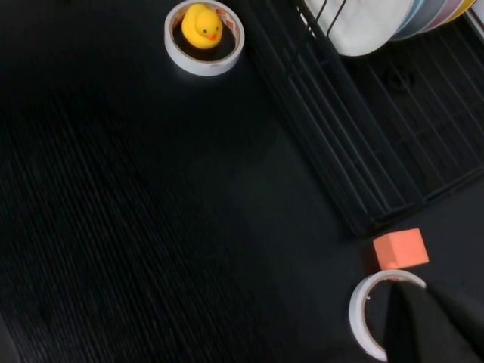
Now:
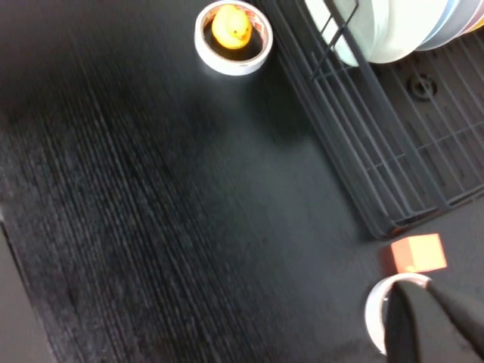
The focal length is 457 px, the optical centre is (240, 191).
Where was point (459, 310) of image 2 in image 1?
on the gripper
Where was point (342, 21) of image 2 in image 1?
[312, 17]
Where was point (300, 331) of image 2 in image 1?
[283, 336]
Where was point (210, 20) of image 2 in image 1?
[180, 21]
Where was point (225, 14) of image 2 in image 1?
[194, 13]
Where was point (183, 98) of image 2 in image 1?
[153, 103]
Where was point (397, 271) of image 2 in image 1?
[380, 269]
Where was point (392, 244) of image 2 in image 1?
[374, 241]
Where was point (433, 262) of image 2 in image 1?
[415, 257]
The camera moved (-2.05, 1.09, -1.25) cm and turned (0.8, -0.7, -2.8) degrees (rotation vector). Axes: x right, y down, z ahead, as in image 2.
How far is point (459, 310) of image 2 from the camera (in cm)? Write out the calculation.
Match in image 1: it moves with the camera, so can't triangulate
Depth ~ 9.7 cm
